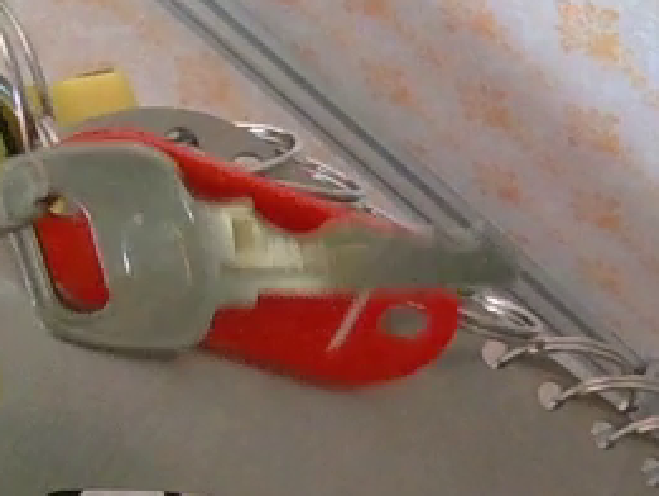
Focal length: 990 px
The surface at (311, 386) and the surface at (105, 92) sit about six centimetres from each other.
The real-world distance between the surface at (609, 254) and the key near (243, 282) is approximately seventy-four centimetres.
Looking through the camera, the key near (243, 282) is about twelve centimetres away.
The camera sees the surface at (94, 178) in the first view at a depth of twelve centimetres.
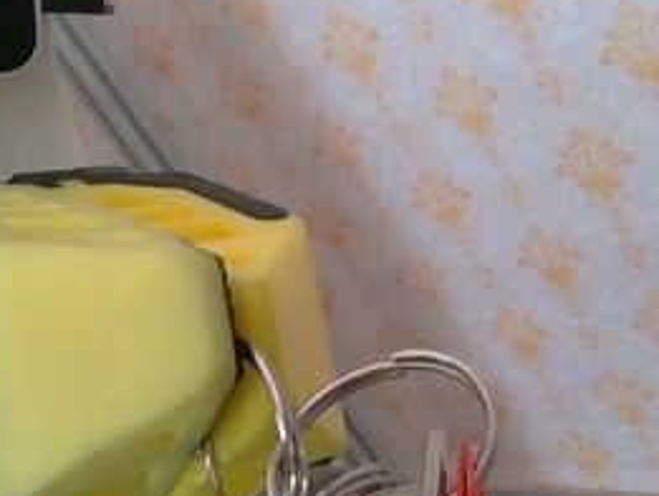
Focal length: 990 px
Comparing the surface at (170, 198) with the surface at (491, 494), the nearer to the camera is the surface at (170, 198).
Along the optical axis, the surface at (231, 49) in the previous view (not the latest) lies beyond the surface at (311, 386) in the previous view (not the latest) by seventy-four centimetres.
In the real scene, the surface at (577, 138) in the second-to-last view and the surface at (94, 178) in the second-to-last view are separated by sixty-five centimetres, point to point.
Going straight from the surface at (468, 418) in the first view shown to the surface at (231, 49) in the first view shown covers seventy-six centimetres.
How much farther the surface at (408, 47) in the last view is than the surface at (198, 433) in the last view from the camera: fifty-four centimetres.
